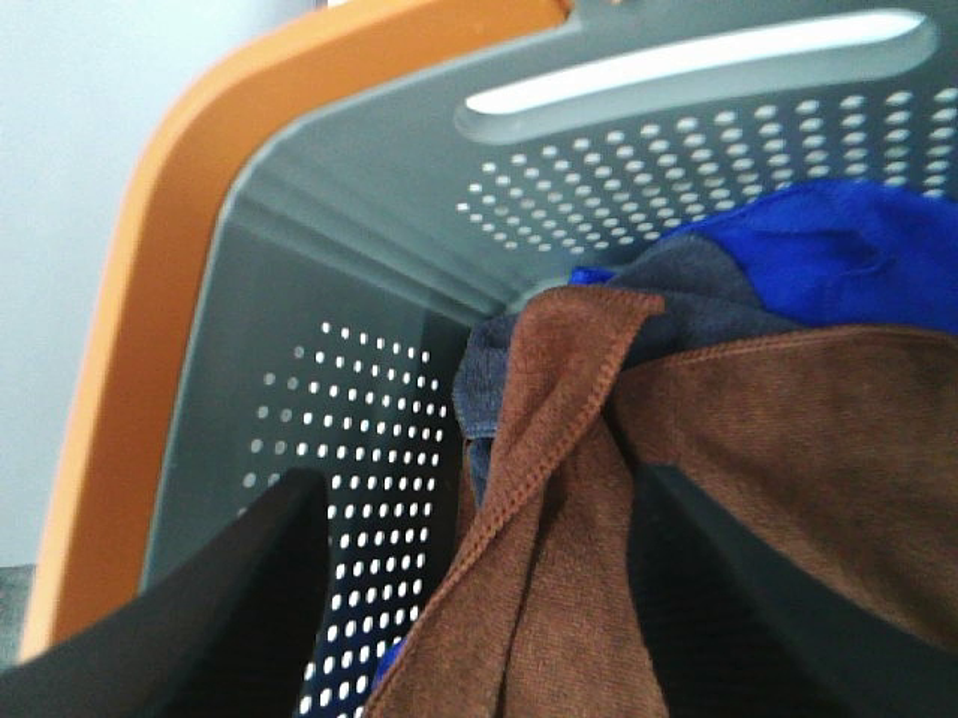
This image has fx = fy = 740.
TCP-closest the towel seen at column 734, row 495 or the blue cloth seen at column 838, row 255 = towel
